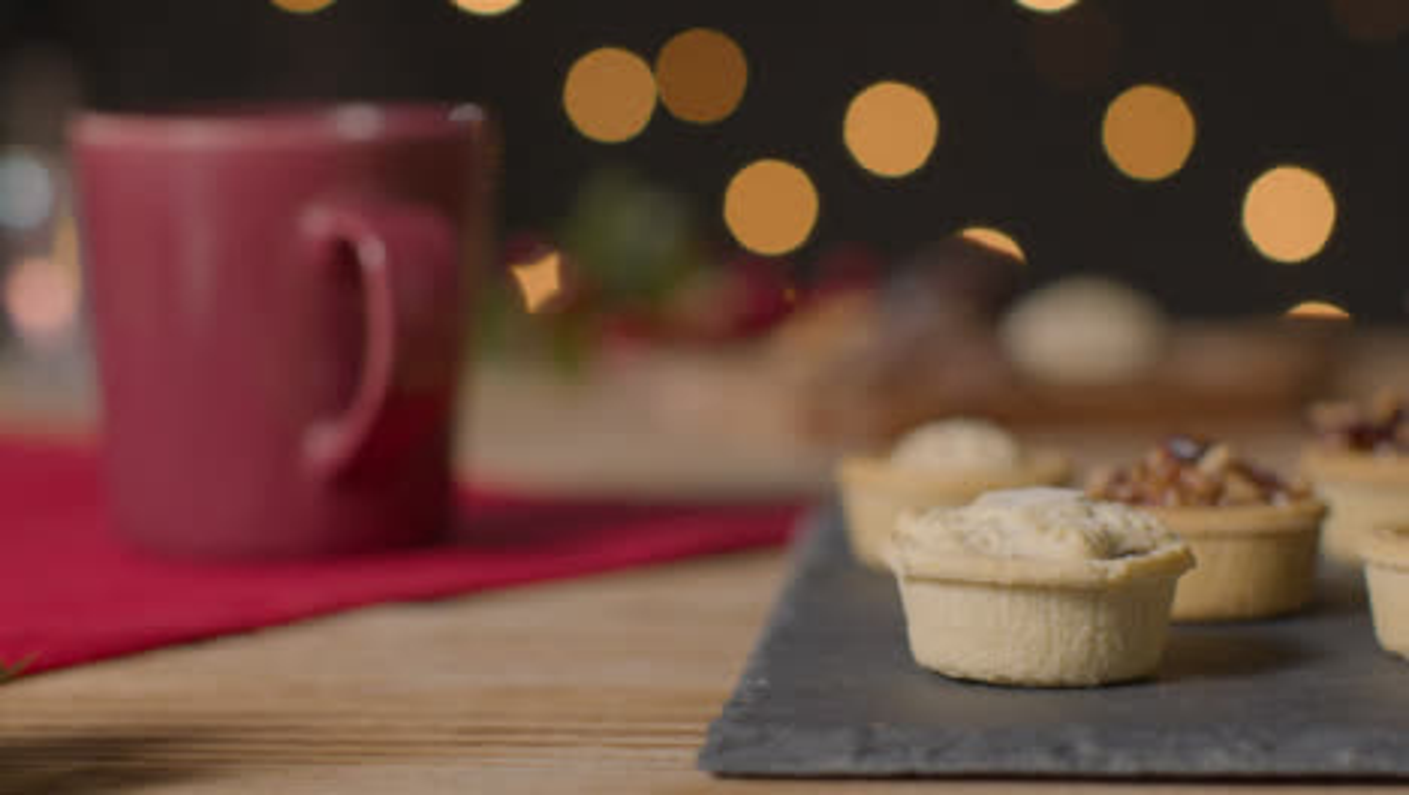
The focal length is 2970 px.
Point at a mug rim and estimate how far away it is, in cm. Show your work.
Location: (275, 124)
Opposite edges: (70, 130), (483, 118)
Size in pixels = sqrt((483 - 70)**2 + (130 - 118)**2) = 413 px
Actual size ~ 9.8 cm
Distance from the camera = focal length * actual size / size in pixels = 2970 * 9.8 / 413 = 70.5 cm
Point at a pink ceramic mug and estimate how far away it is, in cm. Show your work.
Location: (281, 317)
Opposite edges: (257, 552), (305, 106)
Size in pixels = sqrt((305 - 257)**2 + (552 - 106)**2) = 449 px
Actual size ~ 10.4 cm
Distance from the camera = focal length * actual size / size in pixels = 2970 * 10.4 / 449 = 68.8 cm
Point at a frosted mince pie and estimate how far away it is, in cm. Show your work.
Location: (1037, 588)
Opposite edges: (901, 585), (1172, 591)
Size in pixels = sqrt((1172 - 901)**2 + (591 - 585)**2) = 271 px
Actual size ~ 5.0 cm
Distance from the camera = focal length * actual size / size in pixels = 2970 * 5.0 / 271 = 54.8 cm
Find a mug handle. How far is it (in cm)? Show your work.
Location: (392, 326)
Opposite edges: (383, 459), (395, 203)
Size in pixels = sqrt((395 - 383)**2 + (459 - 203)**2) = 256 px
Actual size ~ 5.8 cm
Distance from the camera = focal length * actual size / size in pixels = 2970 * 5.8 / 256 = 67.3 cm
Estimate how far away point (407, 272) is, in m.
0.673
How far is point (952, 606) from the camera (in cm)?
55.0
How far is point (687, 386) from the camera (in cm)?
103.1
